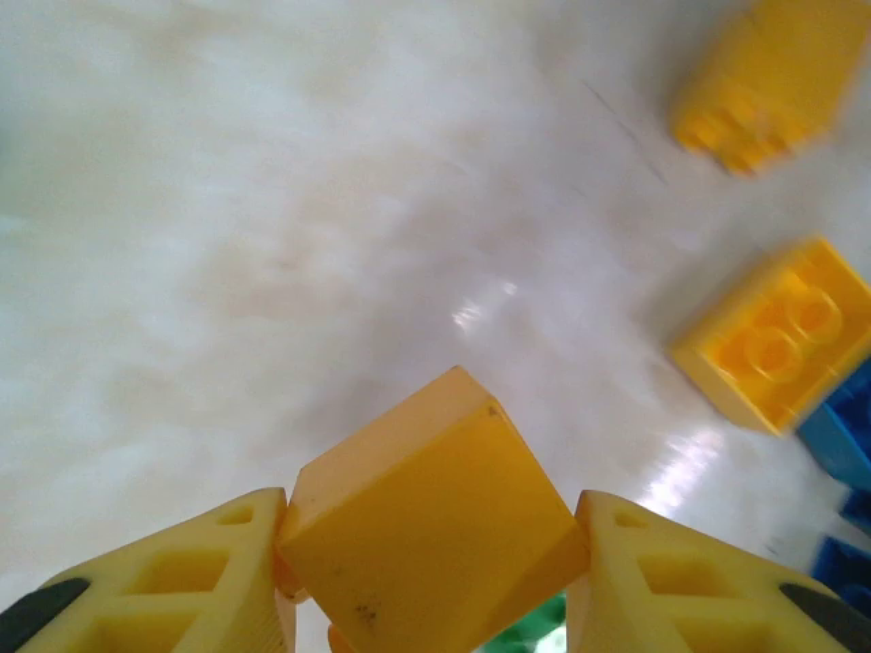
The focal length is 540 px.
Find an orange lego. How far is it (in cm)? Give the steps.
Location: (779, 343)
Edge pixels: (714, 402), (854, 273)
Apparent size = √((854 - 714)² + (402 - 273)²) = 190 px
Real size ≈ 5.0 cm
Depth = focal length × real size / apparent size = 540 × 5.0 / 190 = 14.2 cm
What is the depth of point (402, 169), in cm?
16.6
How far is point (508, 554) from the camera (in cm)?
7.9
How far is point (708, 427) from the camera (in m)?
0.165
